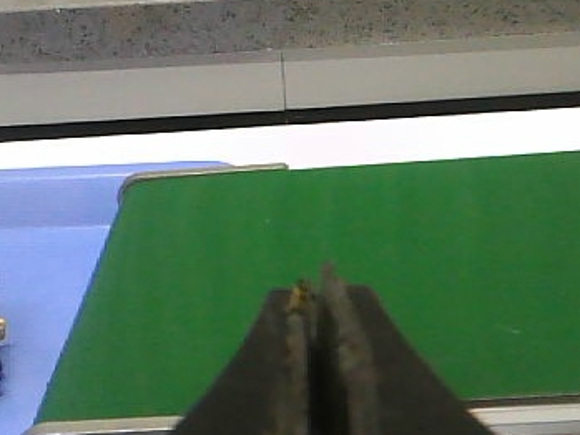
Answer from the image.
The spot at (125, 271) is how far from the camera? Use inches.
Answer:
Approximately 12.7 in.
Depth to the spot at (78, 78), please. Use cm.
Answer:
About 54.7 cm.
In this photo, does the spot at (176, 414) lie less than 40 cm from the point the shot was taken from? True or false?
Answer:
True.
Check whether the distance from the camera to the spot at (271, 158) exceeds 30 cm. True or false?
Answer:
True.
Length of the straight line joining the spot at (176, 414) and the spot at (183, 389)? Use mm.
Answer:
Estimated: 11 mm.
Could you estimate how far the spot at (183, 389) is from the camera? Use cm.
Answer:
Around 26.6 cm.
